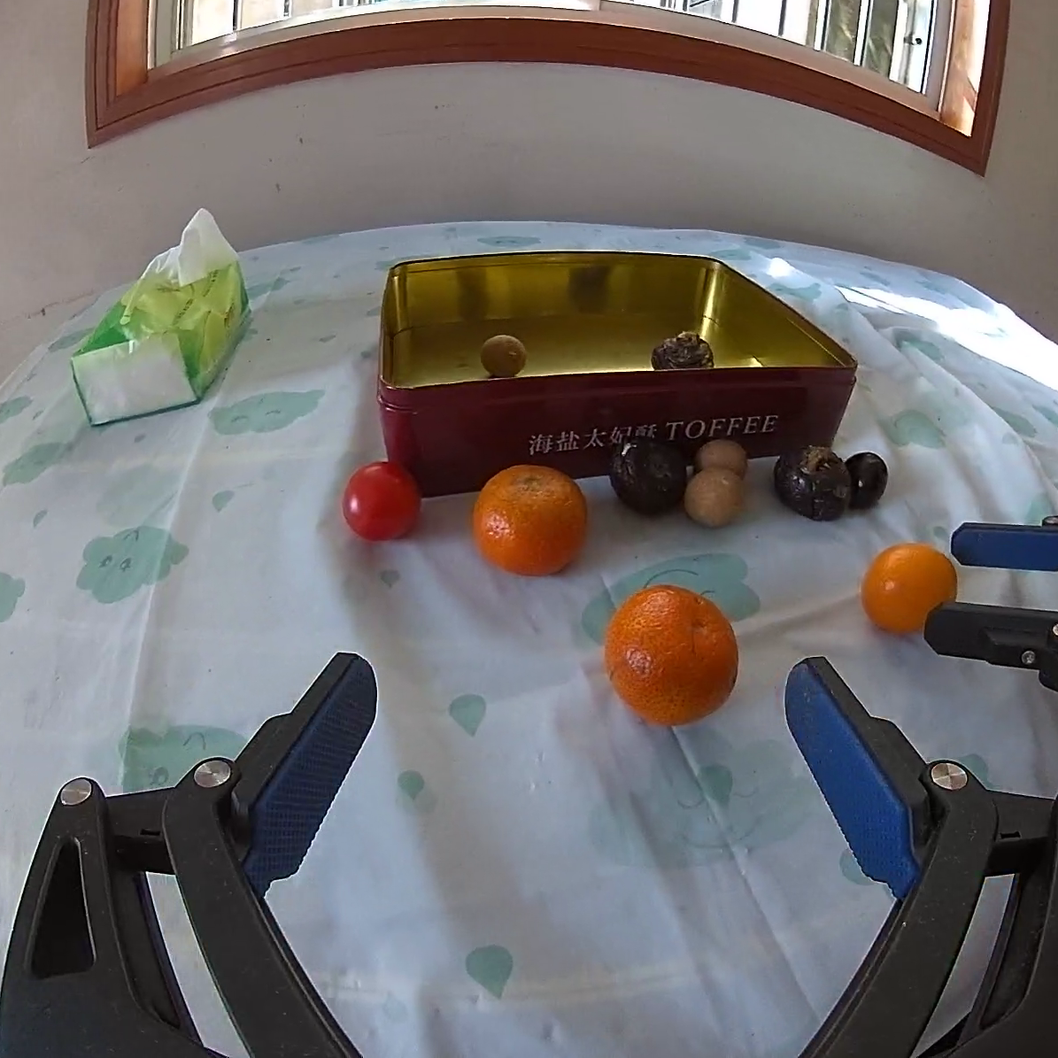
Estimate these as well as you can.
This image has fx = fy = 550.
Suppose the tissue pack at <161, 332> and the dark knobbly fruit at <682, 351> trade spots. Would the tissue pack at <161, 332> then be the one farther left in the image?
No
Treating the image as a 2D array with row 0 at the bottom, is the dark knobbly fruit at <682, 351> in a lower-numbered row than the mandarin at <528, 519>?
No
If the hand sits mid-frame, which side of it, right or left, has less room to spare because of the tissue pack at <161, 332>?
Left
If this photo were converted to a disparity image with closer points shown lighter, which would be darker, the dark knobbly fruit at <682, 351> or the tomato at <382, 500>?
The dark knobbly fruit
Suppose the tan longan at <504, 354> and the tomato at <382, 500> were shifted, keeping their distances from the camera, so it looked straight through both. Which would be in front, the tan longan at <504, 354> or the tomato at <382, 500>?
The tomato
